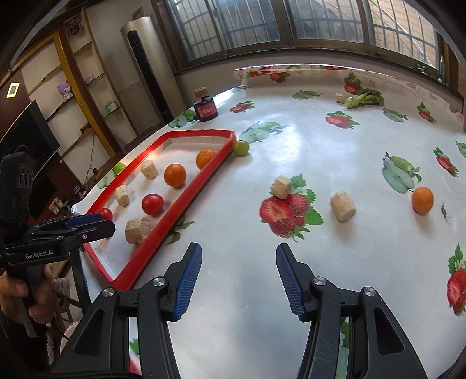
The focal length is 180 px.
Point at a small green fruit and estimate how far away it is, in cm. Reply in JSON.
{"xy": [240, 146], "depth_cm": 28.1}
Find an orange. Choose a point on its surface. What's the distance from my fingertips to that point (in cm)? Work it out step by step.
Where the fingertips would meet: pixel (239, 250), depth ≈ 12.9 cm
Orange: pixel (175, 173), depth ≈ 25.4 cm
Forward = object depth - fingertip depth = 25.4 - 12.9 = 12.5 cm
Right of the fingertips ≈ -9.3 cm
Down from the fingertips ≈ -7.8 cm
Straight-line distance = √(forward² + right² + down²) = √(12.5² + (-9.3)² + (-7.8)²) = 17.4 cm
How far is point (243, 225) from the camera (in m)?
0.202
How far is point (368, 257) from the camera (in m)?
0.137
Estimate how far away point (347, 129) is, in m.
0.277
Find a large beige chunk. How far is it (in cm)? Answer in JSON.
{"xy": [342, 204], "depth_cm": 16.1}
